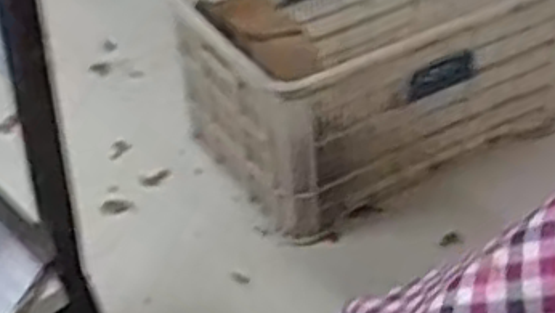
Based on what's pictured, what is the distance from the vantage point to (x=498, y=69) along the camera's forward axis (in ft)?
4.894

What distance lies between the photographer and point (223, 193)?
61.63 inches

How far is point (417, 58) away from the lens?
139.9 cm

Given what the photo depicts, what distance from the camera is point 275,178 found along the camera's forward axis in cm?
142.7

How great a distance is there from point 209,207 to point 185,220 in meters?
0.070

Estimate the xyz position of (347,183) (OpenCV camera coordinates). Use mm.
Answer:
(107, 42, 1449)

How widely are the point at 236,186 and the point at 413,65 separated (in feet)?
1.194

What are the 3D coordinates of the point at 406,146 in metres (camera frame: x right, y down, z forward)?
(0.203, -0.015, 1.484)

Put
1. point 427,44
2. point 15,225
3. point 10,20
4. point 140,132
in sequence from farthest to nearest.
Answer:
1. point 140,132
2. point 427,44
3. point 15,225
4. point 10,20

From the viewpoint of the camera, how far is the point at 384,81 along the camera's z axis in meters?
1.398

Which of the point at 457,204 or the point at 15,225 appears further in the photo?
the point at 457,204

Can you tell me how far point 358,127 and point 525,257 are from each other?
119.9 cm

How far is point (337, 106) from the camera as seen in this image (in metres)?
1.384

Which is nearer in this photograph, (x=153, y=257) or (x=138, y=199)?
(x=153, y=257)

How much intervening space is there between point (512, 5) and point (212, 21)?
17.96 inches

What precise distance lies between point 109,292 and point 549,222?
120.9 cm

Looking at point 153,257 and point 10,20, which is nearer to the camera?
point 10,20

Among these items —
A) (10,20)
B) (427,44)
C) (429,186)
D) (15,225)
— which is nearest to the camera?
(10,20)

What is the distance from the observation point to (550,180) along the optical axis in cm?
164.2

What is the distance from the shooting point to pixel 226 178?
5.209 feet

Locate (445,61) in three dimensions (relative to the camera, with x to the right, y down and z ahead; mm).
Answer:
(254, -143, 1428)

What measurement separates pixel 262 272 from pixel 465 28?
47.9 cm

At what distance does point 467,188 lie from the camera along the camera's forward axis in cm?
155.6
